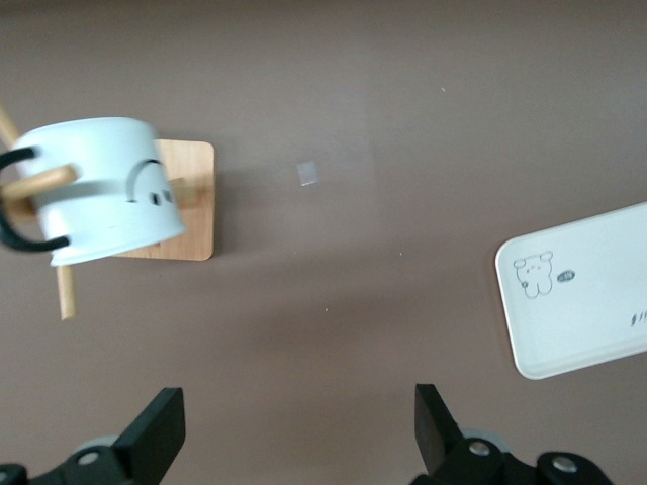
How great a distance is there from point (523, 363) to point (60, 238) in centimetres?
60.3

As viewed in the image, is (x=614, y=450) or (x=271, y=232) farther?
(x=614, y=450)

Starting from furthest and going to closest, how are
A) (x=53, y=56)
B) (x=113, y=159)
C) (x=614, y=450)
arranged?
(x=614, y=450), (x=53, y=56), (x=113, y=159)

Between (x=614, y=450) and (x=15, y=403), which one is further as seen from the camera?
(x=614, y=450)

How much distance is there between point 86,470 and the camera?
0.322 ft

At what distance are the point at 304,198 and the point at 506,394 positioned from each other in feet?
1.401

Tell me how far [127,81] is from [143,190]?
0.332m

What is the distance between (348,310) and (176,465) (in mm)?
354

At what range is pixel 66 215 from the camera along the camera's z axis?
0.251 metres

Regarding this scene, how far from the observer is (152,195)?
27.9 centimetres

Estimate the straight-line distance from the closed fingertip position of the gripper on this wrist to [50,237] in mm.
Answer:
210

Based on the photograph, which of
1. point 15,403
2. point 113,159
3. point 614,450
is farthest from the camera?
point 614,450

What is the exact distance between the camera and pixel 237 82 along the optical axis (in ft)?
1.711

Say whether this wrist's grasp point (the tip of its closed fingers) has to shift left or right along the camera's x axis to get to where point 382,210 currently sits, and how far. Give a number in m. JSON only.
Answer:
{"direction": "right", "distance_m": 0.089}

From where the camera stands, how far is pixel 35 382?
565 mm

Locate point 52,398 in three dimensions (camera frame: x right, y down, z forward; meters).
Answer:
(-0.402, 0.222, 0.569)

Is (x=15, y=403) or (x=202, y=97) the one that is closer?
(x=202, y=97)

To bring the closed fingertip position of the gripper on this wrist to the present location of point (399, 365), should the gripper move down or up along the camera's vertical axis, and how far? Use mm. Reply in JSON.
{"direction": "down", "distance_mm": 114}

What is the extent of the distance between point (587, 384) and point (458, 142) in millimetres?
423

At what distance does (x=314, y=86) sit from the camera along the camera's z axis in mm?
526

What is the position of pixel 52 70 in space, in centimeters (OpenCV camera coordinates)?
(-36.1, -23.2, 51.0)

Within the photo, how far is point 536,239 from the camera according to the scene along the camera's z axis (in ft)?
1.850

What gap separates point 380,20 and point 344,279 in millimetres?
354

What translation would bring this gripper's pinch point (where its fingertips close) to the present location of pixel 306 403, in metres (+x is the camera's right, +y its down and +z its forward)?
(-0.019, 0.173, 0.421)

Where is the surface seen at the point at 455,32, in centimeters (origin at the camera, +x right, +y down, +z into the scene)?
(17.3, -28.9, 52.3)

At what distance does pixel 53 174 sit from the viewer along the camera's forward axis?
0.209 m

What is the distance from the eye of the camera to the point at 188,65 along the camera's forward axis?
516 mm
